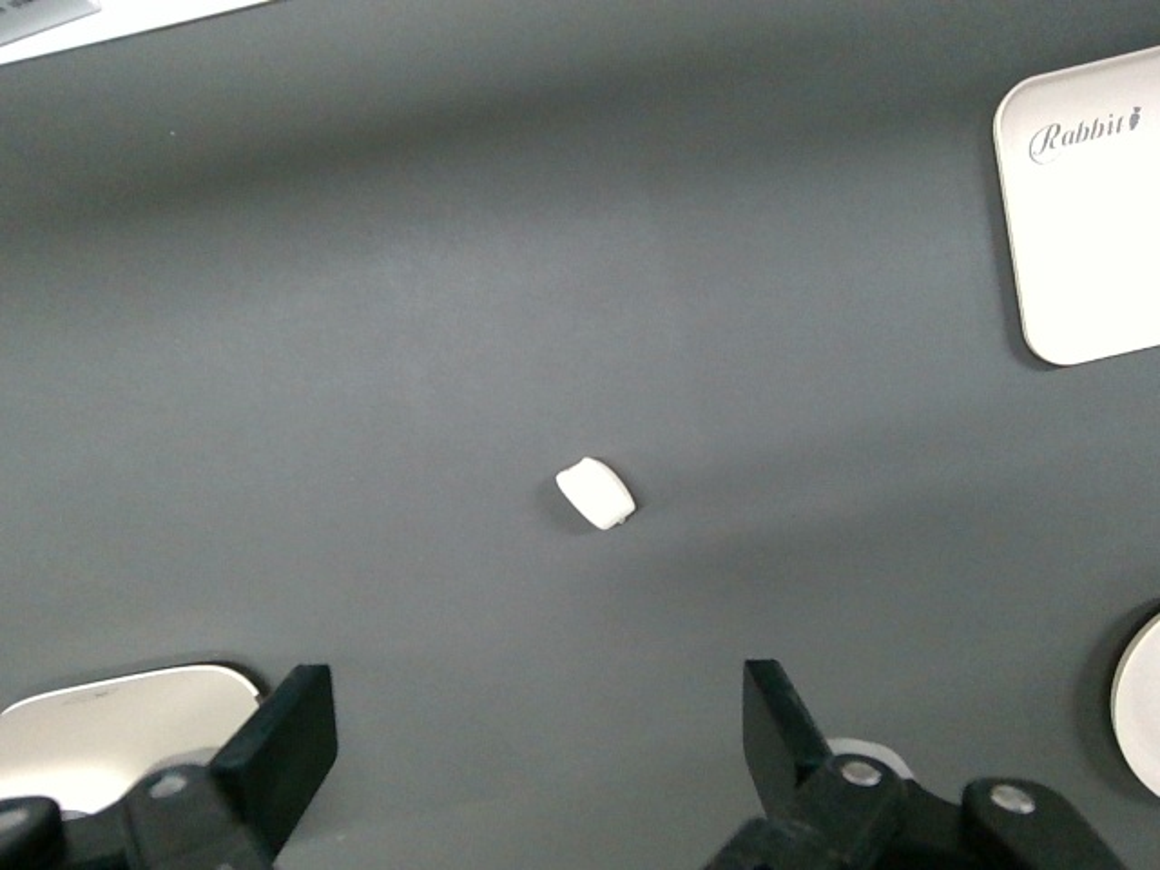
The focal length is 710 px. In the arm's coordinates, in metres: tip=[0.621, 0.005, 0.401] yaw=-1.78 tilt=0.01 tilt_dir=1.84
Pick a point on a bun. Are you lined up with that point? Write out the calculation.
Bun: pixel (593, 492)
Spot straight below the gripper: (579, 474)
Offset right in the picture ≈ 0.011 m
Offset up in the picture ≈ -0.013 m
Picture right, in the arm's axes = (cos(yaw), sin(yaw)) = (cos(-1.78), sin(-1.78)) = (-0.208, -0.978)
Picture up, in the arm's axes = (-sin(yaw), cos(yaw)) = (0.978, -0.208)
Move = offset right · picture right + offset up · picture up = 0.011 · (-0.208, -0.978) + (-0.013) · (0.978, -0.208) = (-0.015, -0.008) m
Target = tip + move = (0.621, 0.005) + (-0.015, -0.008) = (0.606, -0.003) m
Distance to move = √((-0.015)² + (-0.008)²) = 0.017 m
Lined up (within 0.02 m)? 0.017 < 0.02, so yes
